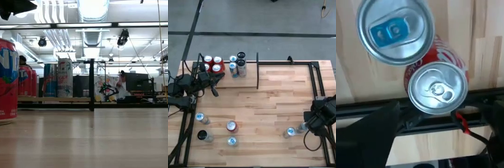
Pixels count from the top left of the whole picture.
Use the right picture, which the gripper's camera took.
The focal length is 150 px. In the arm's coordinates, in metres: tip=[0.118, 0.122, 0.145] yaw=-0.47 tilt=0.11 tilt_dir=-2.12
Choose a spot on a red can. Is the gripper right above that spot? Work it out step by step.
Red can: at (437, 86)
Where the gripper would land: (446, 88)
Offset right in the image ≈ -0.009 m
Offset up in the image ≈ 0.001 m
Image right, in the arm's axes = (cos(yaw), sin(yaw)) = (cos(-0.47), sin(-0.47)) = (0.892, -0.453)
Image up, in the arm's axes = (-sin(yaw), cos(yaw)) = (0.453, 0.892)
Move = offset right × image right + offset up × image up = -0.009 × (0.892, -0.453) + 0.001 × (0.453, 0.892) = (-0.008, 0.005) m
Target = tip + move = (0.118, 0.122) + (-0.008, 0.005) = (0.110, 0.127) m
Length of the move = √((-0.008)² + 0.005²) = 0.009 m
Lined up (within 0.02 m)? 0.009 < 0.02, so yes
